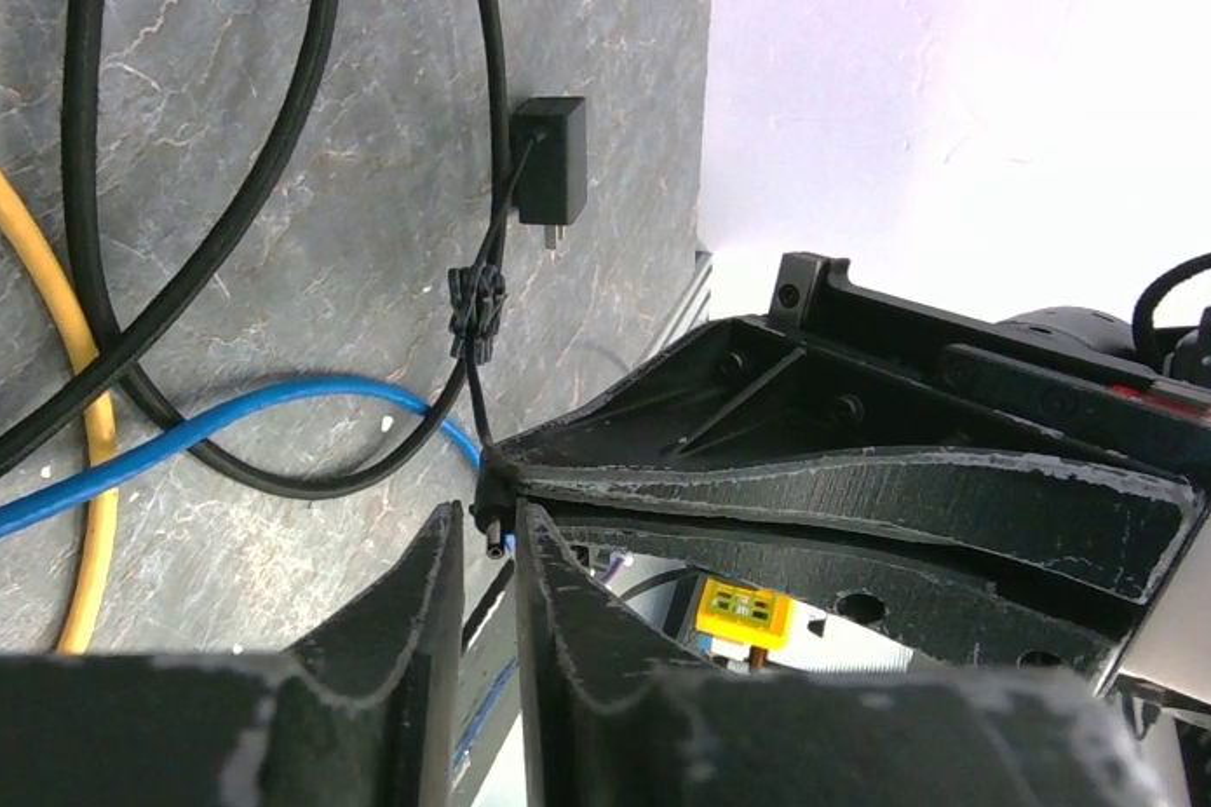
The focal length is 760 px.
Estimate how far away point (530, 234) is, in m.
0.372
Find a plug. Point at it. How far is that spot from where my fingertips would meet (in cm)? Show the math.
Where the fingertips would meet: at (488, 515), depth: about 14.9 cm
Plug: at (549, 121), depth: about 32.6 cm
Forward = object depth - fingertip depth = 32.6 - 14.9 = 17.7 cm
Right of the fingertips: about 2.4 cm
Down from the fingertips: about -14.9 cm
Distance = sqrt(forward^2 + right^2 + down^2) = sqrt(17.7^2 + 2.4^2 + (-14.9)^2) = 23.3 cm
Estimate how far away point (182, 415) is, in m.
0.202
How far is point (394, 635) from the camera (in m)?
0.081
